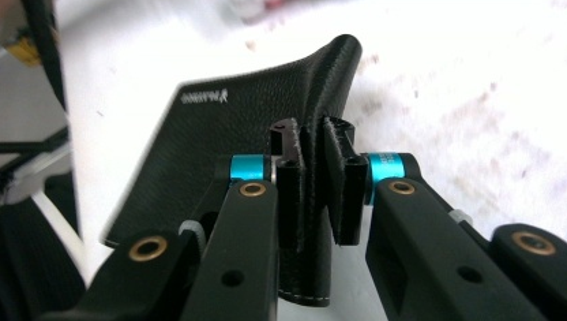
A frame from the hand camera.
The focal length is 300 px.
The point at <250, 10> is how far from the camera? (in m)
0.206
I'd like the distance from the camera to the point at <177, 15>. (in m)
0.250
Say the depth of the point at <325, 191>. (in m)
0.101
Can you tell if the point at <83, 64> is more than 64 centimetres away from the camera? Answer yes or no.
no
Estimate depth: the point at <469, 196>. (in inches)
4.3
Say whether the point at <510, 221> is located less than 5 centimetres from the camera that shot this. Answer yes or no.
no
